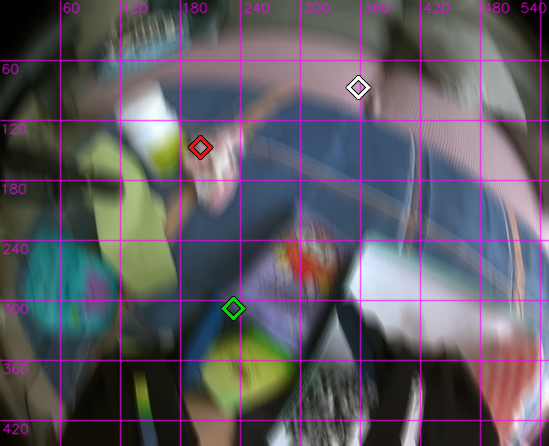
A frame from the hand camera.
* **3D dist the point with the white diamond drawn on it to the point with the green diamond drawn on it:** 46.3 cm
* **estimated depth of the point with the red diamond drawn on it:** 16.6 cm
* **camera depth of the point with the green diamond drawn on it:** 11.9 cm
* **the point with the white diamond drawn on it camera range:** 33.1 cm
